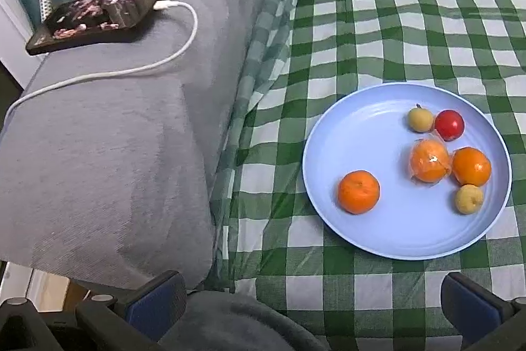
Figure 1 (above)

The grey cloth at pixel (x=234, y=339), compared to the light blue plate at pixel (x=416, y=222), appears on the left side in the image.
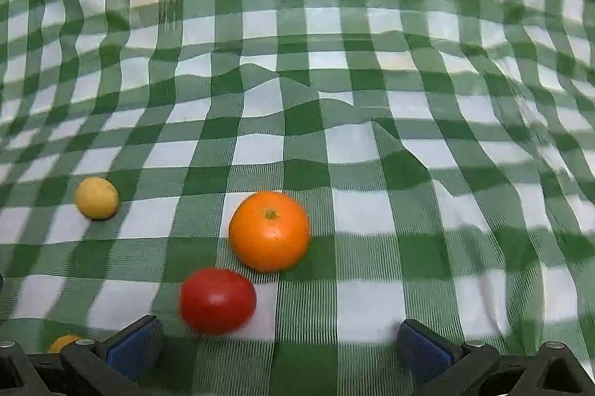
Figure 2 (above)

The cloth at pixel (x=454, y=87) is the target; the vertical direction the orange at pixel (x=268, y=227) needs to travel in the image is up.
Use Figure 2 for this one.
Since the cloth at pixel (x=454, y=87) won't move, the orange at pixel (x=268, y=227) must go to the right in the image to meet it.
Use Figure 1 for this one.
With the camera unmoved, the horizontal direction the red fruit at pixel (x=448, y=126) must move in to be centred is left.
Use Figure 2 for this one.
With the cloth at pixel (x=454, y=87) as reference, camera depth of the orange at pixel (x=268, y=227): closer.
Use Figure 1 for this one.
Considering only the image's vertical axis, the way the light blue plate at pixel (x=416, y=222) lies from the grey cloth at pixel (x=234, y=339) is up.
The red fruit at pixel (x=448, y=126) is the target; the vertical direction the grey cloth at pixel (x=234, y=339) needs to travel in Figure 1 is up.
